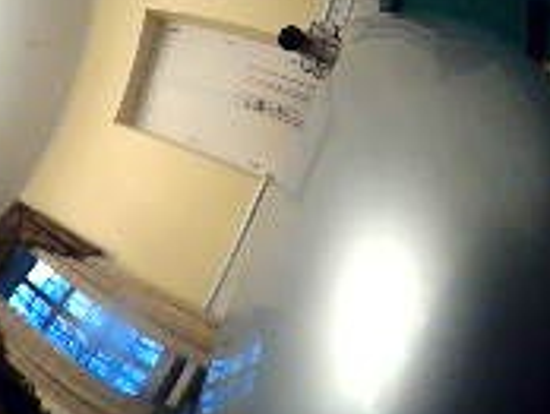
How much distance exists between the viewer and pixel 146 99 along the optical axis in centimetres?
255.9

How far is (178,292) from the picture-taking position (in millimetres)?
2312

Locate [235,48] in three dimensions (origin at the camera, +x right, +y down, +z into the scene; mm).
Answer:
(-356, -1826, 2482)

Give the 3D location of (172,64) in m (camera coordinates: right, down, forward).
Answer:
(-1.155, -1.753, 2.491)

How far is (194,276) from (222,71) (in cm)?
232.0

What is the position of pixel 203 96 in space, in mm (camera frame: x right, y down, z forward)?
(-771, -1298, 2593)

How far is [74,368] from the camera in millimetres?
1461

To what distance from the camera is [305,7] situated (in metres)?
2.03

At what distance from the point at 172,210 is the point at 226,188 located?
612mm

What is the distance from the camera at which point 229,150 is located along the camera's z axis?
270.7cm

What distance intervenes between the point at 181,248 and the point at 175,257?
12.1 centimetres

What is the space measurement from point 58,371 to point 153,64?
11.686 feet

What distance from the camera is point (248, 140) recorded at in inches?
106.09

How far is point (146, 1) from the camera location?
1.94 metres

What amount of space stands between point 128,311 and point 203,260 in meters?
0.89

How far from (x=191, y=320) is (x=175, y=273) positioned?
0.52 metres

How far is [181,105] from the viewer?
102.40 inches

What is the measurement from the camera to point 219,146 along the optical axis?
2698 mm
